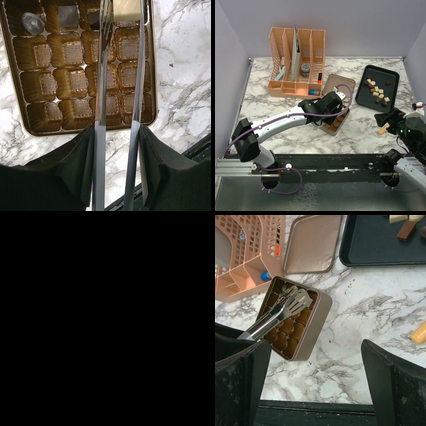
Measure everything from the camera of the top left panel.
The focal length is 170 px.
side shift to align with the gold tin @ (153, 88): 4.4cm to the right.
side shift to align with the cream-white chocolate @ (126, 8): 0.8cm to the right.
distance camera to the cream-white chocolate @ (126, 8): 14.9cm.
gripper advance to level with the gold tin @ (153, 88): 8.6cm.
